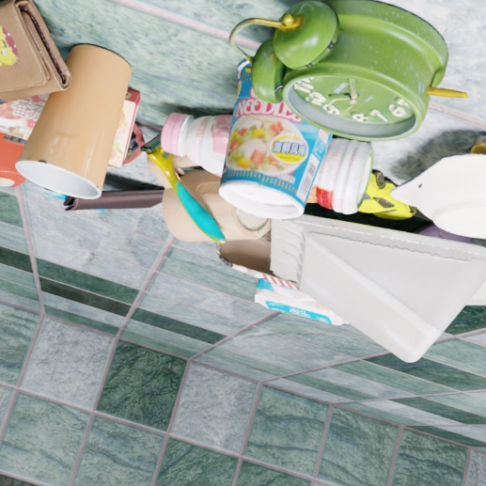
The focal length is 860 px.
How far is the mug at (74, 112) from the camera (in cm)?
76.9
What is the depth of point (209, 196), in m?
0.91
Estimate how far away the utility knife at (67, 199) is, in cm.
116.5
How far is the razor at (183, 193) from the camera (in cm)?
90.2
